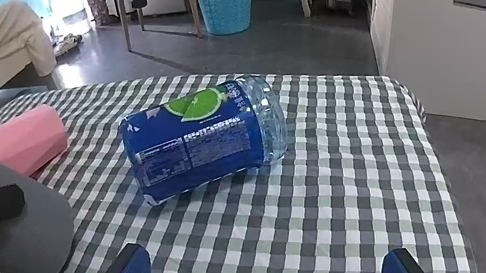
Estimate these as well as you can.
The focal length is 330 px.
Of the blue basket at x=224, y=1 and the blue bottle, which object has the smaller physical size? The blue bottle.
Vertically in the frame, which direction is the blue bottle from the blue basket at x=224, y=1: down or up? Down.
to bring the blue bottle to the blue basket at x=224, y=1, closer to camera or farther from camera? Farther.
